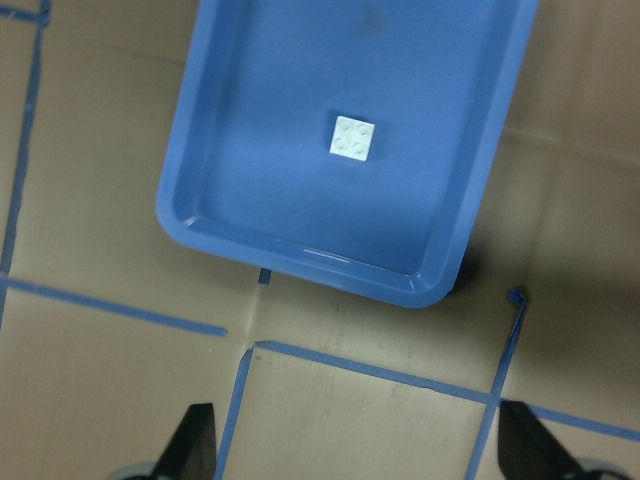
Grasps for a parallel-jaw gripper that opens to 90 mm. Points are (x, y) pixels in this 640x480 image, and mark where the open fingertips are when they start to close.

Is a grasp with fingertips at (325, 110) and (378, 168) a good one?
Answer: Yes

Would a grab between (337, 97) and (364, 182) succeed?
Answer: Yes

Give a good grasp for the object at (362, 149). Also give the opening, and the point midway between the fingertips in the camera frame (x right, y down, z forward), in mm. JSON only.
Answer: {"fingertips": [[320, 131], [381, 147]], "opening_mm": 57, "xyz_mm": [24, -91, 421]}

